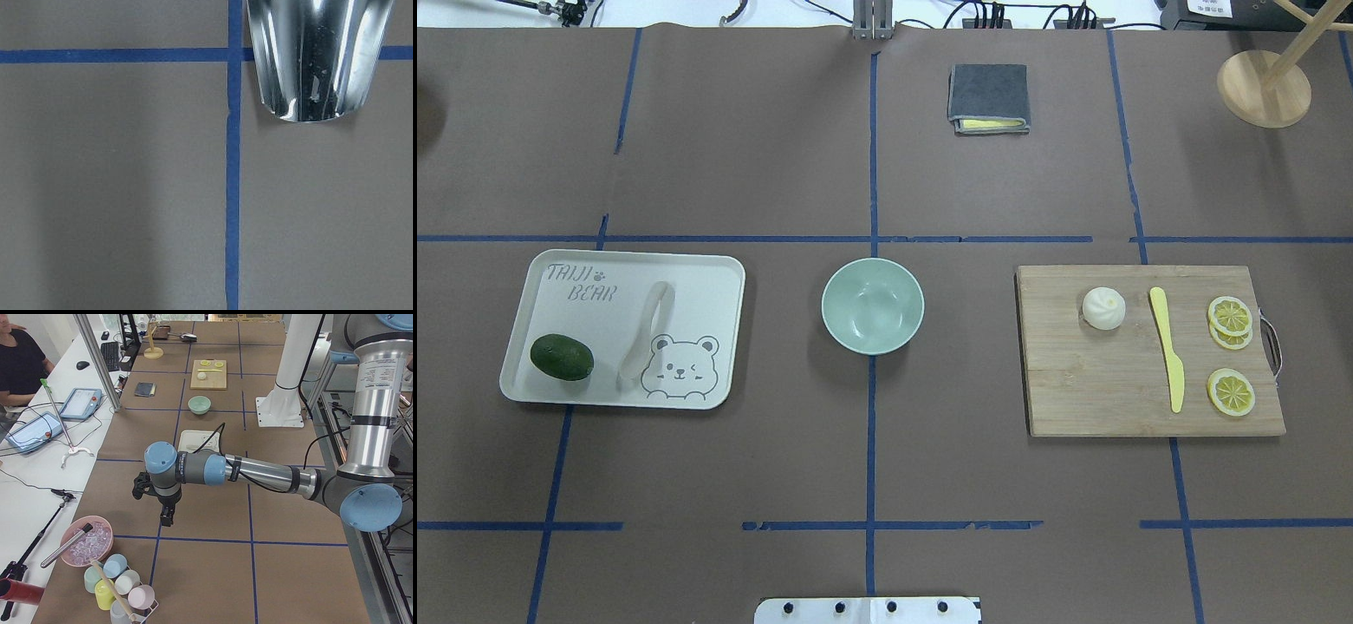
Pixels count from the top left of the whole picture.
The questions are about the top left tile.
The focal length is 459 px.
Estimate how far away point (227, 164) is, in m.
0.341
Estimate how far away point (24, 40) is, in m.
0.345
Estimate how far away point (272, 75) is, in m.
0.315
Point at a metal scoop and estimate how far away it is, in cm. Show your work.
Pixel: (320, 4)
Opposite edges: (247, 18), (389, 18)
Size in the image = 389 − 247 = 142 px
Physical size ≈ 9.2 cm
Depth = focal length × physical size / size in the image = 459 × 9.2 / 142 = 29.7 cm
